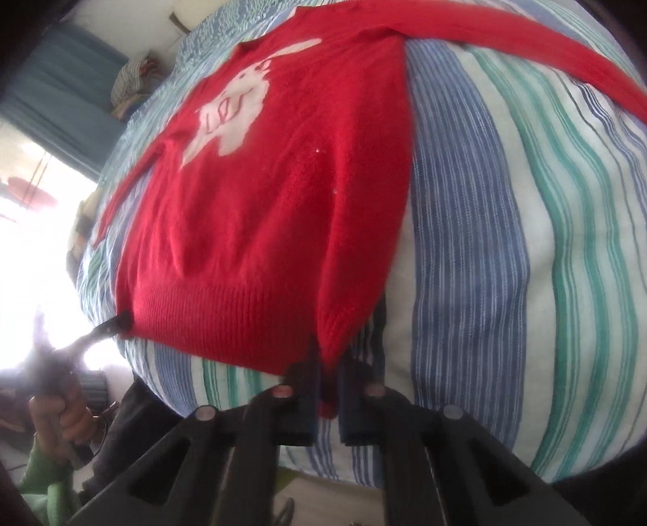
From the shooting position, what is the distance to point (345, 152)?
111mm

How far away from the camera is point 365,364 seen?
0.09 metres

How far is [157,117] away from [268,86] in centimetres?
53.8

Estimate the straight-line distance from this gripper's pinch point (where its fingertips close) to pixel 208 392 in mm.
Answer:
90

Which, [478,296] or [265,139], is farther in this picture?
[265,139]

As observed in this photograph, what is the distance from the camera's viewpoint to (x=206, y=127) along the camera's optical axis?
210mm

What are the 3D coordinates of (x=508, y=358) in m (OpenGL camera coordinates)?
(0.071, -0.031, -0.074)

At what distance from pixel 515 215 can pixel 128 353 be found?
0.33 metres

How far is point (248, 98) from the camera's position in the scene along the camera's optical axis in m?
0.18

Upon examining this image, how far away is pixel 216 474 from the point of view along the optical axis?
0.05 metres

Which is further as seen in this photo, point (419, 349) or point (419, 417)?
point (419, 349)

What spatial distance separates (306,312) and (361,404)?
0.05 meters

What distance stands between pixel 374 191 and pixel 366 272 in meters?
0.04

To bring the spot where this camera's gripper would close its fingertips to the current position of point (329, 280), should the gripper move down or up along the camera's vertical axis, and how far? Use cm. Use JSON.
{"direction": "up", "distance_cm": 3.5}

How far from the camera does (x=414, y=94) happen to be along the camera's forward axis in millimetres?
110

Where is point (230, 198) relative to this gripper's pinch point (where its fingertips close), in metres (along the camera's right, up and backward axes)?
(-0.062, 0.087, -0.015)

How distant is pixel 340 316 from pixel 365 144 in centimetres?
8.3

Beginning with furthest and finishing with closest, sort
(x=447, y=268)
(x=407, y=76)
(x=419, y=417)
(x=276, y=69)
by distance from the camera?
1. (x=276, y=69)
2. (x=407, y=76)
3. (x=447, y=268)
4. (x=419, y=417)

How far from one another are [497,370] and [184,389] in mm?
195

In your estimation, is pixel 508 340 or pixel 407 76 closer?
pixel 508 340

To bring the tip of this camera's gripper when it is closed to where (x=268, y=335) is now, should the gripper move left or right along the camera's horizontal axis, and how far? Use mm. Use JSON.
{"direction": "left", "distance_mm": 29}

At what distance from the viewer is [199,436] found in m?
0.05

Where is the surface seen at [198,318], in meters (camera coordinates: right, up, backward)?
(-0.077, -0.024, -0.135)

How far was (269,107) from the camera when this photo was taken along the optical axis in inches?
6.32

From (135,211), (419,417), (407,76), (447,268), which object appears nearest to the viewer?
(419,417)

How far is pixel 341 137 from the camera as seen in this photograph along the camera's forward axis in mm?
115

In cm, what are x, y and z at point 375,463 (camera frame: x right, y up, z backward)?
(2.4, -9.1, -9.5)
